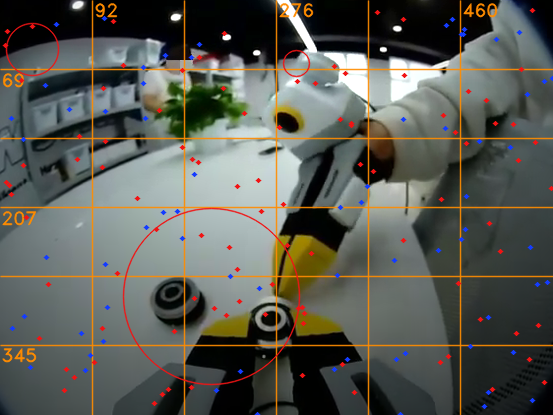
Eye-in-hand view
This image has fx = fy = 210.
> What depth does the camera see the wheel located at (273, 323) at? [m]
About 0.123m.
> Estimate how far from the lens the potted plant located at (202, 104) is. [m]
About 0.651m.
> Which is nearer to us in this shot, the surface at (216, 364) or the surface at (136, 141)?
The surface at (216, 364), by the look of it.
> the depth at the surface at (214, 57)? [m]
It's about 3.288m away.
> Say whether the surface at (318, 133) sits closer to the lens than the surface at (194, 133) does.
Yes
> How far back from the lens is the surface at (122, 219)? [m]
That's 0.297m.
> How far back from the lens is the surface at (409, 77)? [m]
Around 3.638m.
